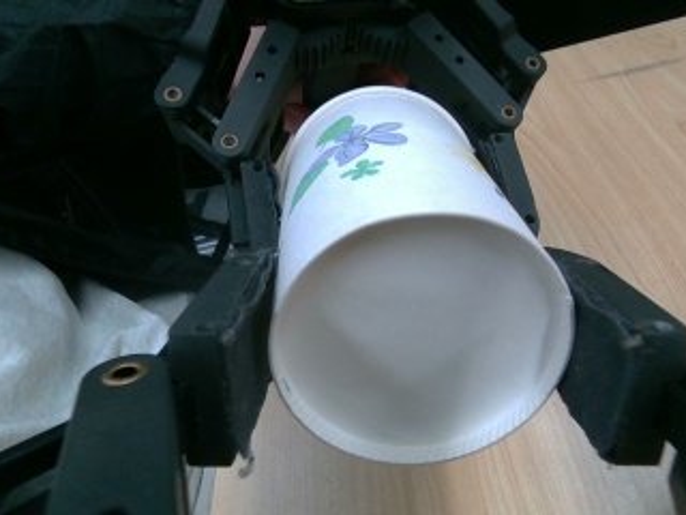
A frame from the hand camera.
Of the spot at [56, 400] and the cup at [419, 322], the camera is farther from the spot at [56, 400].
Measured in 3D, the distance from the spot at [644, 125] to the spot at [588, 243] is 13.7 centimetres.
Measured point to point, the spot at [453, 159] and the cup at [419, 322] are 3.2 centimetres apart.
Along the camera's viewing axis, the spot at [365, 209] is 7.4 centimetres out.
